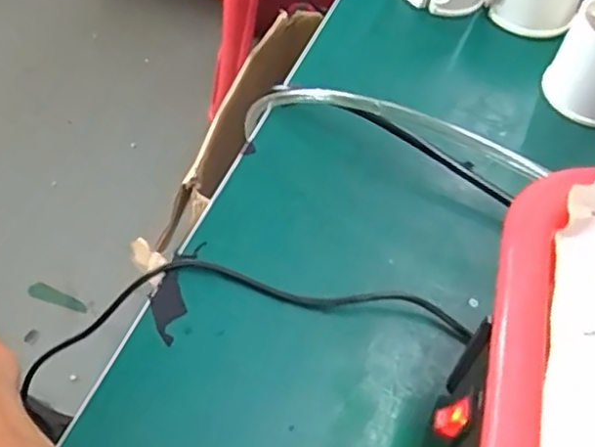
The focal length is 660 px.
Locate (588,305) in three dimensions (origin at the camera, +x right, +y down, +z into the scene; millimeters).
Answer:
(86, 24, 206)

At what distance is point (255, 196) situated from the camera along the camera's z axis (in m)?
0.335

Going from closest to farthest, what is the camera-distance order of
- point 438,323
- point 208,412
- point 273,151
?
1. point 208,412
2. point 438,323
3. point 273,151

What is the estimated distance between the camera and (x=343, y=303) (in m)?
0.299

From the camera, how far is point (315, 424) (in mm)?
267

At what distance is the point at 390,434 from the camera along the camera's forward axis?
0.268 meters

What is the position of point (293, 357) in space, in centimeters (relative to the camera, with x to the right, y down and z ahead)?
(-0.2, 5.7, 28.4)

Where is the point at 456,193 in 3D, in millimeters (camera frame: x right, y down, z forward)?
(80, -16, 346)

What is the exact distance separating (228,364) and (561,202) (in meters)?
0.145

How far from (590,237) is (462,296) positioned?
0.301 feet

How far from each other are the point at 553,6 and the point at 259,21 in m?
0.856

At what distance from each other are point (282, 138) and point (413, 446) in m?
0.169

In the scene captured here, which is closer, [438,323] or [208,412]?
[208,412]

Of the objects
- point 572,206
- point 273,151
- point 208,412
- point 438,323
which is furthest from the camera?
point 273,151

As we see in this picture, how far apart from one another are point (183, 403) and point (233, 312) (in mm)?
45

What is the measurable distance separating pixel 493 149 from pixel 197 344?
15.3cm

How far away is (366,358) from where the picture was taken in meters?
0.284

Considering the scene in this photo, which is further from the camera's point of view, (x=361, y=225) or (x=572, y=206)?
(x=361, y=225)

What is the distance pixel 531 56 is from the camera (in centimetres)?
41.7

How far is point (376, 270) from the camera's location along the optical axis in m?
0.310

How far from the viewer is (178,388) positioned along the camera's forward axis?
27.3 centimetres

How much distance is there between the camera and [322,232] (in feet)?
1.058
